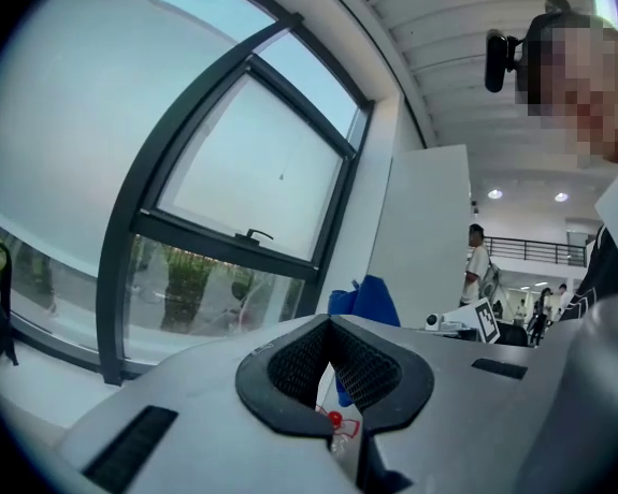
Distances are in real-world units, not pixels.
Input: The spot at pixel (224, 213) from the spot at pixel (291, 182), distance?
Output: 38.8 centimetres or so.
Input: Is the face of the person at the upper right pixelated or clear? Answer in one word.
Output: Pixelated
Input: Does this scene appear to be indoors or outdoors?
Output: It is indoors, in a room with white walls and ceiling lights.
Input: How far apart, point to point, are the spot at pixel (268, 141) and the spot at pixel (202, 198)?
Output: Best guess: 41.8 centimetres.
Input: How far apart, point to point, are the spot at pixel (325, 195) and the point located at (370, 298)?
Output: Approximately 91.5 centimetres.
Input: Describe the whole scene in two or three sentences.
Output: A wide-angle view from a gripper shows its grey body and black textured fingers in the foreground, with a bright blue object just beyond them. Large dark-framed windows fill the left side, with greenery visible through the lower panes. On the right, a person with a blurred face is close to the camera, and other people and an upper-level railing are in the background.
